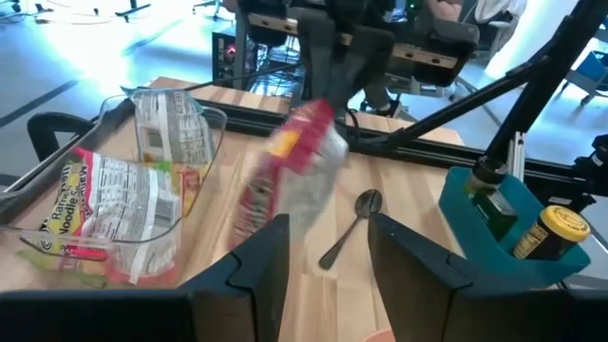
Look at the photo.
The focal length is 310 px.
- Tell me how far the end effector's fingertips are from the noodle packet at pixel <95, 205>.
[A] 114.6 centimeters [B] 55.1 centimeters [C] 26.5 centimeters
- [C]
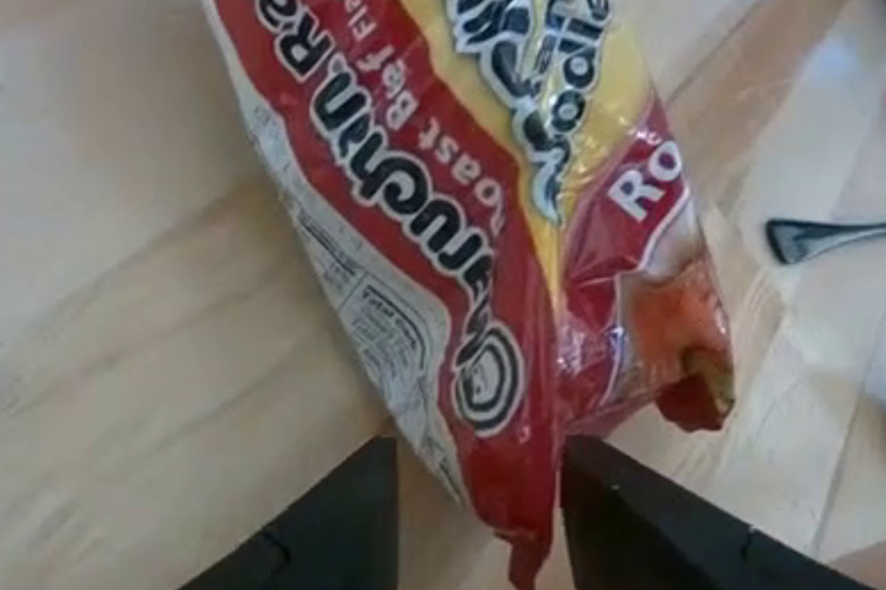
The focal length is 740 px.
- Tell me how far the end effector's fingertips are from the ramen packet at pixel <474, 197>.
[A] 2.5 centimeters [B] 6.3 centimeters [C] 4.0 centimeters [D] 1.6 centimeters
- [C]
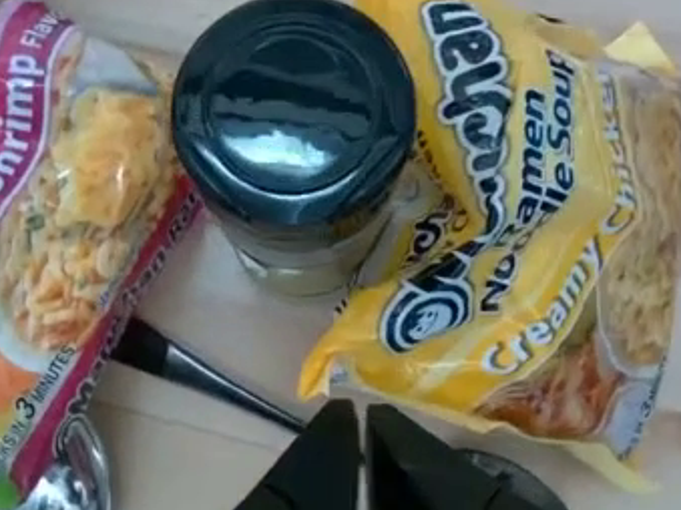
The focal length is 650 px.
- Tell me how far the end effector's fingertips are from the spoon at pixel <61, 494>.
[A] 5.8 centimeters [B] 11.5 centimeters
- [B]
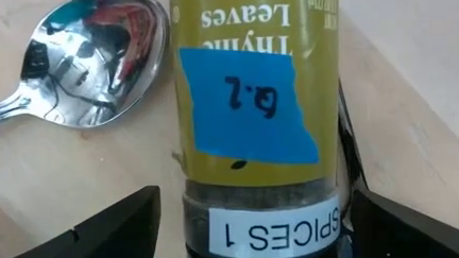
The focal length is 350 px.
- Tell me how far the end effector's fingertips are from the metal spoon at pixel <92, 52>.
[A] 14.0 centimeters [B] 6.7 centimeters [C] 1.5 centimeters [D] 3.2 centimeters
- [B]
